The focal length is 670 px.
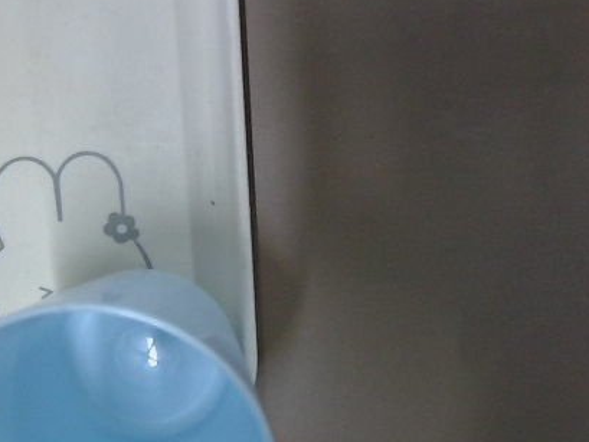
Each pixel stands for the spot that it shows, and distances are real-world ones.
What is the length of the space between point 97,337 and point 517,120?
5.77 inches

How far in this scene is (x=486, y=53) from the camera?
0.677ft

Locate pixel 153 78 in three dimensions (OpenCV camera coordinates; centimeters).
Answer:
(-4.2, -4.2, 19.9)

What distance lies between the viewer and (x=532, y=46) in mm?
207

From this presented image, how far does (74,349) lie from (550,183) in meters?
0.157

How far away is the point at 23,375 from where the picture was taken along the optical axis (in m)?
0.174

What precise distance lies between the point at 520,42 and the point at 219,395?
142mm

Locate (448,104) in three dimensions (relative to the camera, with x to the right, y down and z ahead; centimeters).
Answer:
(4.7, -3.5, 20.8)

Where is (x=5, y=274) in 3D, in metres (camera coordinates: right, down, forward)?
(-0.091, 0.017, 0.204)

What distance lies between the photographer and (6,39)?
19.5 centimetres

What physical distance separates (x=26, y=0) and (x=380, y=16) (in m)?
0.104

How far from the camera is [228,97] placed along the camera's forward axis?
0.654 ft

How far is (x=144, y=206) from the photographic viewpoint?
0.669 ft

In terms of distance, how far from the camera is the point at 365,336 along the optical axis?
0.217 metres

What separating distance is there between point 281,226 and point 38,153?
0.078m

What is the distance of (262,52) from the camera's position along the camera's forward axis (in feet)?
0.663

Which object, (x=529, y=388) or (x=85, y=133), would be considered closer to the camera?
(x=85, y=133)

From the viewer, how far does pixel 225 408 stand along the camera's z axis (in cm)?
20.1

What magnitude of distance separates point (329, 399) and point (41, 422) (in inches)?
3.57
